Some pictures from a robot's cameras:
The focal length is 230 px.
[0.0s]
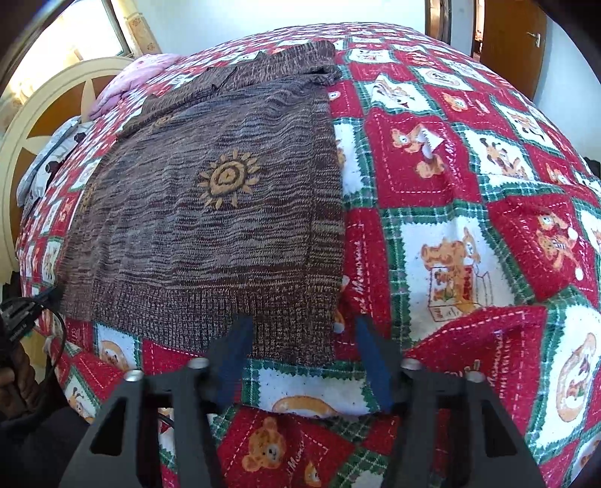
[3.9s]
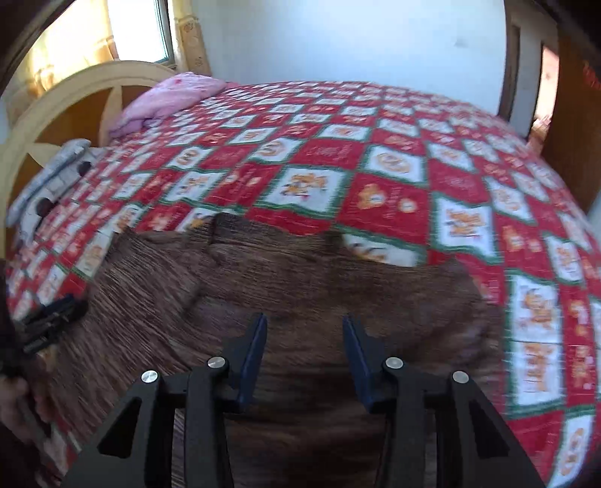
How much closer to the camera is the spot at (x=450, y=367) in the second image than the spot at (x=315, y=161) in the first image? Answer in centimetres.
4.6 centimetres
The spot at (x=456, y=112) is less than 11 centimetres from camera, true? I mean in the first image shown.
No
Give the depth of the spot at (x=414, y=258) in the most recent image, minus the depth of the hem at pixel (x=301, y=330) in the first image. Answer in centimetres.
7.2 centimetres
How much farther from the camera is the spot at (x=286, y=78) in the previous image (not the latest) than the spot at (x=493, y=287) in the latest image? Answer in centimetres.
5.9 centimetres
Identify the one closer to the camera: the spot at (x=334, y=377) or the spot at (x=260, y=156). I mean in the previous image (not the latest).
The spot at (x=334, y=377)
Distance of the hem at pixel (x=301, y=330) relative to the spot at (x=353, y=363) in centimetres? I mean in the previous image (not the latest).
Roughly 3.6 centimetres
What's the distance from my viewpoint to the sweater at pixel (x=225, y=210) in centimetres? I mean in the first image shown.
Roughly 16.1 centimetres
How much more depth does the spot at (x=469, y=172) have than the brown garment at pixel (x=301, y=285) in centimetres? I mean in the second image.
Roughly 10.9 centimetres
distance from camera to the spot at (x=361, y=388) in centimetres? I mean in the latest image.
Roughly 7.4 centimetres
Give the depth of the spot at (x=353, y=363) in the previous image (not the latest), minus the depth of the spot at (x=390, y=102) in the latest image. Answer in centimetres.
-44.3 centimetres
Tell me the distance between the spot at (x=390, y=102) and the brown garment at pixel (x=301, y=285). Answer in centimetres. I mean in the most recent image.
Roughly 69.8 centimetres
